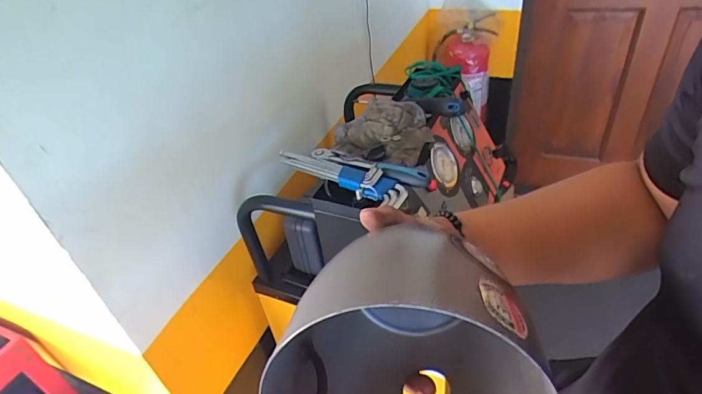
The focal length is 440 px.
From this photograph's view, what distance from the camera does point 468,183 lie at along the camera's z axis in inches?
31.13

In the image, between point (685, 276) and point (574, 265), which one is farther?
point (574, 265)

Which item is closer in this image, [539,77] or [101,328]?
[101,328]

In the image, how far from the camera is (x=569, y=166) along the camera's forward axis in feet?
6.095

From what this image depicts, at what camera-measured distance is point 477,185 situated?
804 mm

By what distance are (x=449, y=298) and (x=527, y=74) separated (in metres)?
1.607

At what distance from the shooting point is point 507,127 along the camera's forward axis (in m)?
1.803

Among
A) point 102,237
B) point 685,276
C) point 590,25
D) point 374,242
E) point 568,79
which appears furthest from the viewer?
point 568,79

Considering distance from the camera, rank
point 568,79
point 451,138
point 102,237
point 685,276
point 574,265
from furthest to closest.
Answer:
point 568,79 > point 451,138 > point 102,237 > point 574,265 > point 685,276

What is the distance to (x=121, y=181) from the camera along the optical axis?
1.914ft

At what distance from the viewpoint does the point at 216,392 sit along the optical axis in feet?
2.558

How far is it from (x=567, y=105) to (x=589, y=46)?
0.250 meters

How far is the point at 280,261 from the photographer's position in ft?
2.688

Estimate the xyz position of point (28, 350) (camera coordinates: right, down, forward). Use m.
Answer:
(-0.584, 0.278, 0.805)

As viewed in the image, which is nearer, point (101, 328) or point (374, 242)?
point (374, 242)

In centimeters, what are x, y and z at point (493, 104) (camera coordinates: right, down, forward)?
(53.8, -35.0, 168.5)

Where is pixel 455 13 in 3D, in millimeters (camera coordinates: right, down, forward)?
(349, -613, 1483)

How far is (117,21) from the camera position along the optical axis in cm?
50.2

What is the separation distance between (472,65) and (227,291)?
113.2 centimetres

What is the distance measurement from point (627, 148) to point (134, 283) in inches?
72.56

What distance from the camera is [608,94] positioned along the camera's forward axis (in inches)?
66.06

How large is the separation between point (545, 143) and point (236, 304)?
4.921 ft

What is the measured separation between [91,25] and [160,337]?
42.3 centimetres
